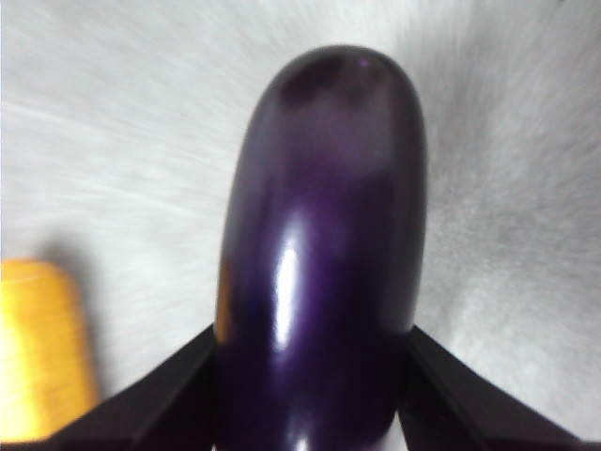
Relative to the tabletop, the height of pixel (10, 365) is 0.035 m.
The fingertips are 0.046 m off the tabletop.
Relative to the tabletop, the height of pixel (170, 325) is 0.000 m.
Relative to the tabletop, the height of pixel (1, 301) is 0.034 m.
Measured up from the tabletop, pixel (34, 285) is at 0.022 m.
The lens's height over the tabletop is 0.163 m.
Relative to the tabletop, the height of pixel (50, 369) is 0.025 m.
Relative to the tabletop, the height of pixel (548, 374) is 0.000 m.
